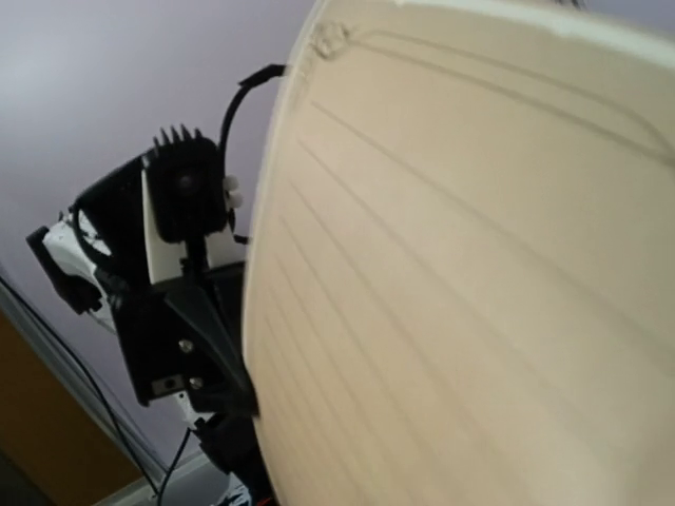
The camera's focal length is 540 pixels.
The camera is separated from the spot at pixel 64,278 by 57.1 cm.
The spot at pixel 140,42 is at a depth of 74.5 cm.
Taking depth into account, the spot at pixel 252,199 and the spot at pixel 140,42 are 29.2 cm apart.
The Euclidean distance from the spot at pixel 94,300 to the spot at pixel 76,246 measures 11.4 cm.
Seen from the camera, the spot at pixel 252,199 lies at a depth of 81.8 cm.
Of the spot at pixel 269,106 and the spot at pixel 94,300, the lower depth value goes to the spot at pixel 94,300.
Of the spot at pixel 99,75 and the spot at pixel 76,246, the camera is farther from the spot at pixel 99,75.
